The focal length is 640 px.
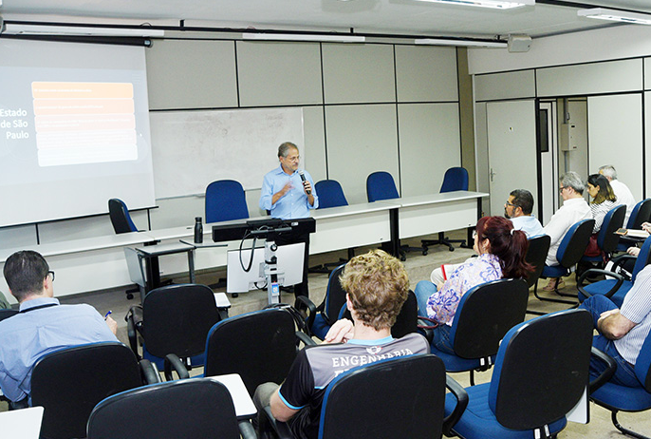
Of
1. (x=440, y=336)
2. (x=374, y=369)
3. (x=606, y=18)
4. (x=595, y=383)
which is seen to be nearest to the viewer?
(x=374, y=369)

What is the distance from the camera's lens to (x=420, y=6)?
20.6 feet

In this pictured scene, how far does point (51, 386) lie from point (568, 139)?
28.6 ft

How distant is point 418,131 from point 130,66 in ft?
14.3

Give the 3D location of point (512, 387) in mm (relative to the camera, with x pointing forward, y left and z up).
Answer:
(2359, -700, -625)

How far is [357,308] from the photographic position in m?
2.32

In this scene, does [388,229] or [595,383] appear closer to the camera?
[595,383]

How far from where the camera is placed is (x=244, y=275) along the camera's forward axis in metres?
5.36

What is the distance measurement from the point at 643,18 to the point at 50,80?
6414 millimetres

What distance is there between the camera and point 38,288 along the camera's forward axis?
3.03 metres

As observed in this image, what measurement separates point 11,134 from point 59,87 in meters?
0.65

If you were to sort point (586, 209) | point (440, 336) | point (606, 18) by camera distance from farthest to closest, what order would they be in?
point (606, 18) → point (586, 209) → point (440, 336)

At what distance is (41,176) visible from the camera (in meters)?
6.77

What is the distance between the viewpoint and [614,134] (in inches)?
332

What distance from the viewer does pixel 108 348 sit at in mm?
2681

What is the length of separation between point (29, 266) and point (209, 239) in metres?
3.35

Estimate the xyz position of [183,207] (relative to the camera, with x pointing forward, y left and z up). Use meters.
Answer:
(7.86, 1.68, 0.15)

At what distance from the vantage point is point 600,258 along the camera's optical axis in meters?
5.75

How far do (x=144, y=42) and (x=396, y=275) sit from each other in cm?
579

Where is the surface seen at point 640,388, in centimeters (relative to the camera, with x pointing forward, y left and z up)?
(271, -137, -73)

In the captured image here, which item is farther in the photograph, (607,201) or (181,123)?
(181,123)

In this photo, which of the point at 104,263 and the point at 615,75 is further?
the point at 615,75

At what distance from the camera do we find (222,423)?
2.07 m
